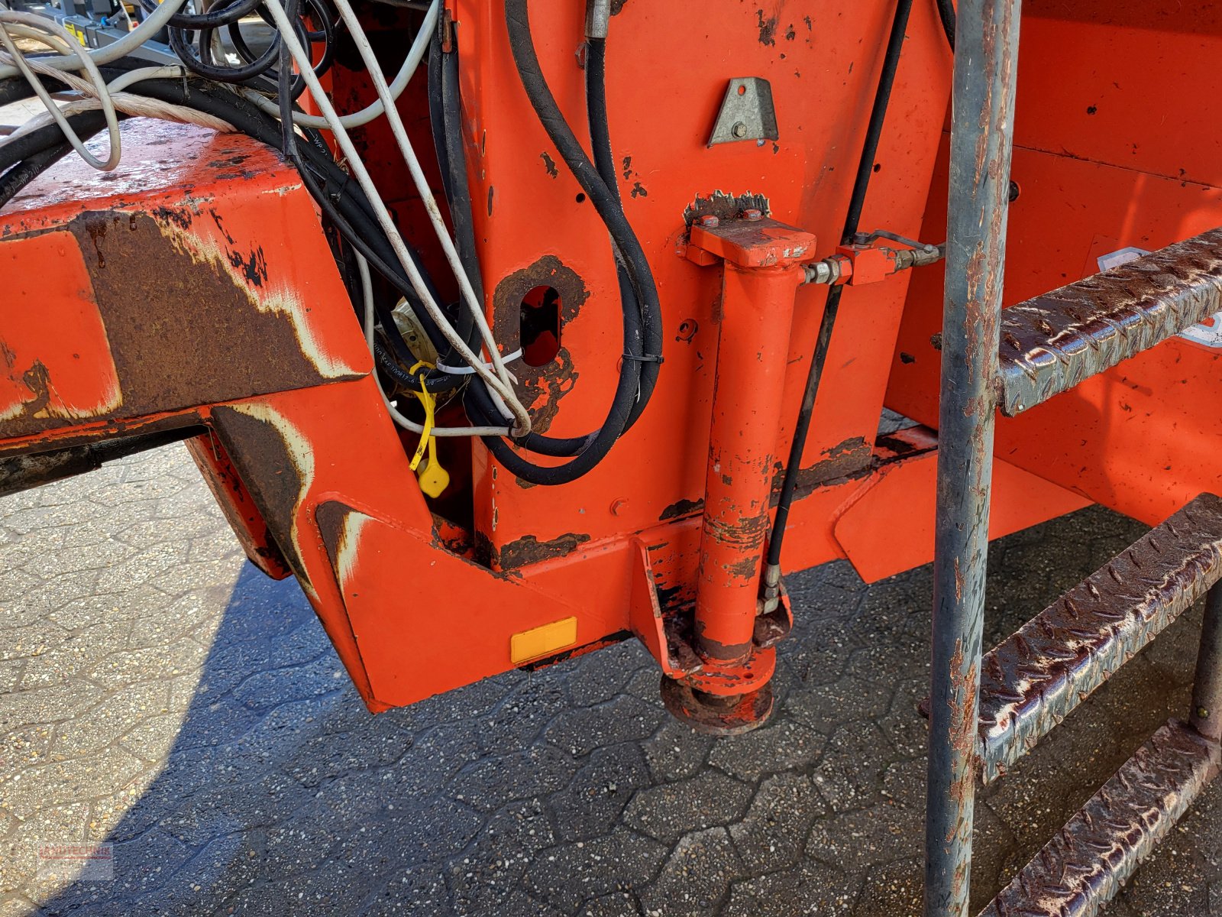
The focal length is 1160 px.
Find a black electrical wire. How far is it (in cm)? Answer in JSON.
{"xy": [454, 177], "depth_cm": 120.5}
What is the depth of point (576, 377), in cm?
136.5
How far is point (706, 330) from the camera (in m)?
1.42
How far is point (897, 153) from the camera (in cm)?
145.9
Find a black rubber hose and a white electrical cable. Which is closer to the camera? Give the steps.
Black rubber hose: pixel (626, 378), depth: about 125.6 cm
White electrical cable: pixel (122, 101), depth: about 110.1 cm
Depths: 110.1 < 125.6
Answer: white electrical cable
